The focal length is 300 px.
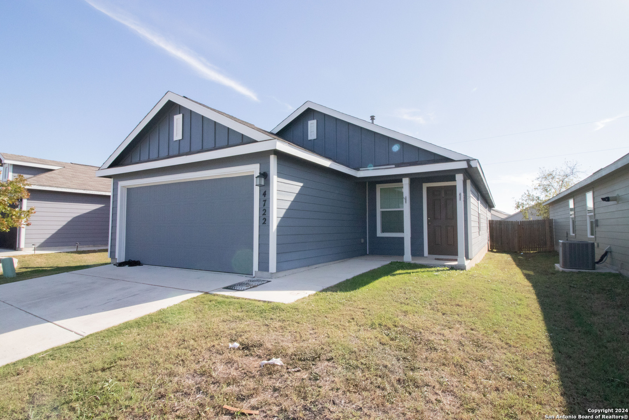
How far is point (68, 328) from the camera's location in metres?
3.69

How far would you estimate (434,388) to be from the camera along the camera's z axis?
2.29 meters

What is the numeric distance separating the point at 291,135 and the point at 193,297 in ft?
23.0

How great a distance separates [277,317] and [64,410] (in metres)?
2.11

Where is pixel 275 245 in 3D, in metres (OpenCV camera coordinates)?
(-0.79, 0.70, 6.08)

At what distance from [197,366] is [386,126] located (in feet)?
25.1

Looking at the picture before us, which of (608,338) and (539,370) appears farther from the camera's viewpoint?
(608,338)

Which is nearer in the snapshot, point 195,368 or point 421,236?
point 195,368

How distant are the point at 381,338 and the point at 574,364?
166cm

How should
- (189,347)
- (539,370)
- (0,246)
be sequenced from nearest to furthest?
(539,370) → (189,347) → (0,246)

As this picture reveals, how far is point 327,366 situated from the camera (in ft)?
8.57

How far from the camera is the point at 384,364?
2.63m

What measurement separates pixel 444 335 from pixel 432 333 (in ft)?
0.39

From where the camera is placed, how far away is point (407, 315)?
12.5 ft

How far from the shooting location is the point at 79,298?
16.5 feet

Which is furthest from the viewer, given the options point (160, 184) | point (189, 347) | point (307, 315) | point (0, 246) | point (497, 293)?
point (0, 246)

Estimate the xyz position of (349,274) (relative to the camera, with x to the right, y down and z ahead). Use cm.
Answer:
(73, 136, 641)

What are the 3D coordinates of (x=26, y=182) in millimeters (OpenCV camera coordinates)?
(-9884, -953, 10469)

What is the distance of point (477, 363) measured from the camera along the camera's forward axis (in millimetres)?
2666

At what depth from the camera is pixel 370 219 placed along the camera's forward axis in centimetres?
984

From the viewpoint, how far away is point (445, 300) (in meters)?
4.49

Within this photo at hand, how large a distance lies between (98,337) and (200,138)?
5.15 metres

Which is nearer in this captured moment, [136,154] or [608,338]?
[608,338]
